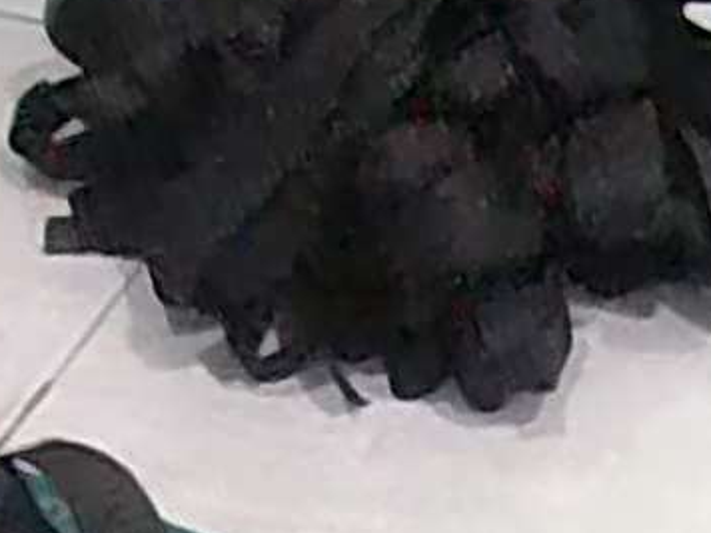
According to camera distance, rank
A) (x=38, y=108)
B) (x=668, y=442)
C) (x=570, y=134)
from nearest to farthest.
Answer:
(x=668, y=442)
(x=570, y=134)
(x=38, y=108)

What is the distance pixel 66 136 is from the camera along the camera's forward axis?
33.44 inches

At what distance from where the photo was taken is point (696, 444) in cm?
70.9

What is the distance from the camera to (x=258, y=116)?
0.789 metres

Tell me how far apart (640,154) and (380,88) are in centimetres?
13.3

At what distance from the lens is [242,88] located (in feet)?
2.628

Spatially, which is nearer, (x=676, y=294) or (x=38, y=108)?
(x=676, y=294)

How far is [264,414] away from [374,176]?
0.410ft

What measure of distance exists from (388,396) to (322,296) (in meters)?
0.057

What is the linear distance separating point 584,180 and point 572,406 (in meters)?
0.116

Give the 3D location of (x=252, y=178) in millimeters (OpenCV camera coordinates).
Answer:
(-50, -43, 780)

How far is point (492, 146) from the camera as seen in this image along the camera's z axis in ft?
2.543

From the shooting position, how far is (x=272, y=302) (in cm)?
76.2

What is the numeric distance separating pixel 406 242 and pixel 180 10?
179 millimetres

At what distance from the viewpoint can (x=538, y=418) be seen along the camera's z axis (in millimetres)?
731

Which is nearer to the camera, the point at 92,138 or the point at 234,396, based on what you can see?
the point at 234,396

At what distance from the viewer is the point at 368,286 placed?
2.496 feet

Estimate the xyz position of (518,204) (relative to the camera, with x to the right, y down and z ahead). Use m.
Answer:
(0.079, -0.030, 0.771)

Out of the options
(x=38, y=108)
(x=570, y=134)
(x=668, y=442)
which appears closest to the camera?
(x=668, y=442)

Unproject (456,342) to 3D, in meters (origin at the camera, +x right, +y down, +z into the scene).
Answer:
(0.047, 0.035, 0.749)

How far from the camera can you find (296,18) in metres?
0.801

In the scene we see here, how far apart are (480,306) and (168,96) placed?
20.1 centimetres

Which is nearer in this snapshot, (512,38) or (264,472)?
(264,472)
